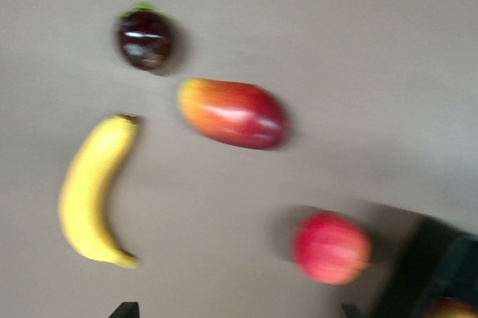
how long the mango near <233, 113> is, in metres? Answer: 0.118 metres
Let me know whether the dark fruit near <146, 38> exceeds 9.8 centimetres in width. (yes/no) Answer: no
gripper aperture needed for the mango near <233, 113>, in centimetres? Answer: 6.3 centimetres
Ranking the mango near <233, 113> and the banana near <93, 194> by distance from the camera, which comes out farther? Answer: the banana
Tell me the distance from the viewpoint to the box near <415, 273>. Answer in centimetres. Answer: 36.8 centimetres
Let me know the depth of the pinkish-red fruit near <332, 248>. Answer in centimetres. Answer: 35.1 centimetres
